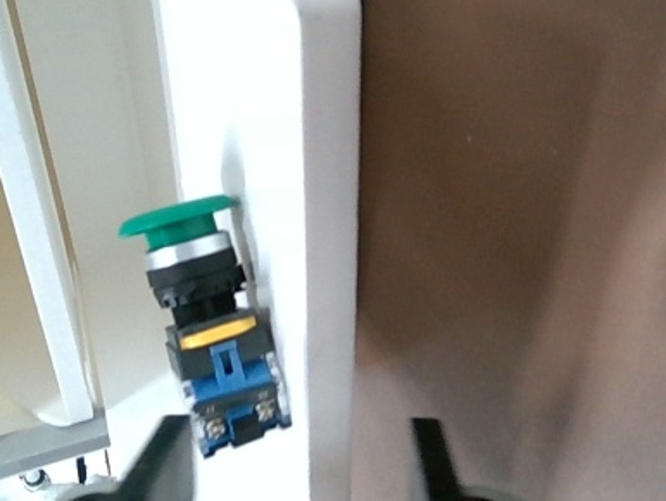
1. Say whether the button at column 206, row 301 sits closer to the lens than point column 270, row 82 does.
no
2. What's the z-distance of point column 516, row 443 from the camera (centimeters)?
24.2
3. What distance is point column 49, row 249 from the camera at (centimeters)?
29.9
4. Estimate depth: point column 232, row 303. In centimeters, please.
22.0
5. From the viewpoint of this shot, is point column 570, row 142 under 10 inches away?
yes
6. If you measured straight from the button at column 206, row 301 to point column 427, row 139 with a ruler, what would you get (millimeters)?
108
